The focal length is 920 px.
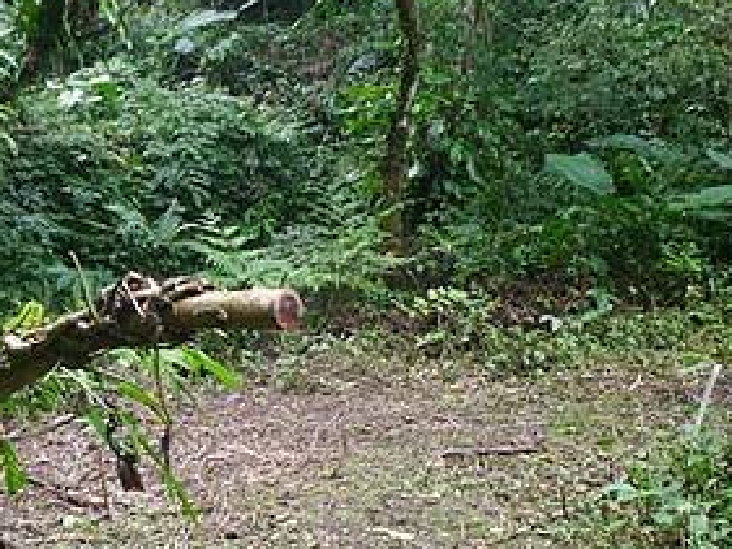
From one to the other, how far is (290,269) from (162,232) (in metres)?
0.97

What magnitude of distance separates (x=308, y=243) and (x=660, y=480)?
3128 mm

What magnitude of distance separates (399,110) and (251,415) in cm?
235

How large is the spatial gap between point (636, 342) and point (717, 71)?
6.93 ft

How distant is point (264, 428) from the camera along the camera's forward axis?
14.1 feet

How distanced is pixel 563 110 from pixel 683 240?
1323 mm

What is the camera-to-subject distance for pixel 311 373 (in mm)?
4959

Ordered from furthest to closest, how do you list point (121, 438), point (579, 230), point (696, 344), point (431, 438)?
point (579, 230)
point (696, 344)
point (431, 438)
point (121, 438)

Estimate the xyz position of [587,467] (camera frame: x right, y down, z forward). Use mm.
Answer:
(833, 739, 3617)

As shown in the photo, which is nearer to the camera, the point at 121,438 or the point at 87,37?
the point at 121,438

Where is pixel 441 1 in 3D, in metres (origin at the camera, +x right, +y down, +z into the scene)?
(0.51, -1.92, 6.62)

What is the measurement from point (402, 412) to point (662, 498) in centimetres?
151

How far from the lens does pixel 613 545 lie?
2946 mm

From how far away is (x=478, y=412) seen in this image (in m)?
4.34

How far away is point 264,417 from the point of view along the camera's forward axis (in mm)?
4430

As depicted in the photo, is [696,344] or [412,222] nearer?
[696,344]

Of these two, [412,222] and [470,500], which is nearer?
[470,500]

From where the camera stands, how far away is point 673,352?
4.80m

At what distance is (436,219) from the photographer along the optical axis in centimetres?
622

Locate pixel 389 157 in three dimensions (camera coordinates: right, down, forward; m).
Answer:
(0.14, -0.76, 6.05)

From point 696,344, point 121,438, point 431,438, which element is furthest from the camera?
point 696,344

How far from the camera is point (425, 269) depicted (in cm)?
586

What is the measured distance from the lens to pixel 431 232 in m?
6.03
